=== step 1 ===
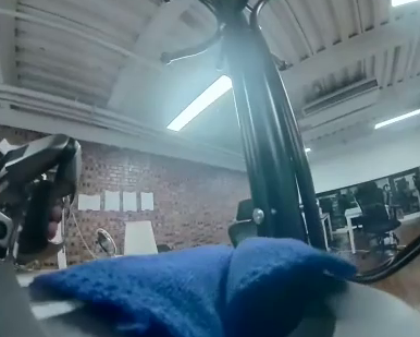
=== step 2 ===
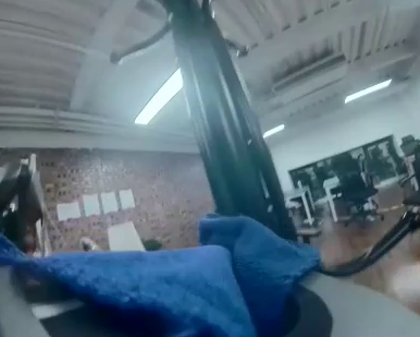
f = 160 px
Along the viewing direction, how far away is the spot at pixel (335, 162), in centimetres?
247 centimetres

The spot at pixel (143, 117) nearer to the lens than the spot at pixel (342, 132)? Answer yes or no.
Yes

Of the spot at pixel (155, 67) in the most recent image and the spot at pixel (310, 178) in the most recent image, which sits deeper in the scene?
The spot at pixel (310, 178) in the most recent image

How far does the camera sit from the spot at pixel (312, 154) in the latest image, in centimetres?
424 centimetres

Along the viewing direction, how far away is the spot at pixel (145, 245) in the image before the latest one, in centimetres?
71 centimetres

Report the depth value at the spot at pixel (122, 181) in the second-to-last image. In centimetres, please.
254 centimetres

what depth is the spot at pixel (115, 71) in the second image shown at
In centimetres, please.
189 centimetres

